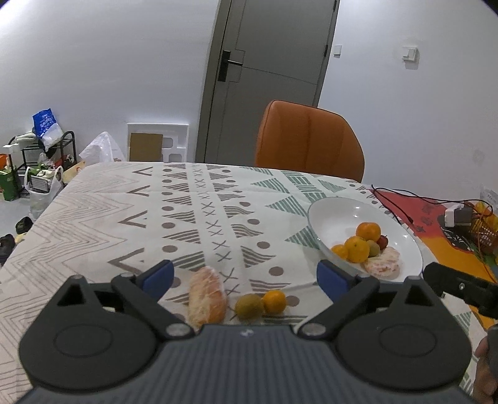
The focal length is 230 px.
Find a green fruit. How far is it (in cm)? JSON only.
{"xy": [249, 306], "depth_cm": 20.4}
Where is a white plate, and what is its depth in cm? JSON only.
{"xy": [336, 214], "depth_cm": 37.8}
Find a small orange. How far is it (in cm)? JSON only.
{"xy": [274, 300], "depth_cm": 21.3}
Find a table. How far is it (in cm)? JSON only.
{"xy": [93, 218], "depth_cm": 28.5}
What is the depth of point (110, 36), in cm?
105.9
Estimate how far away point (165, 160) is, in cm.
162.7
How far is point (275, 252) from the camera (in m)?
0.301
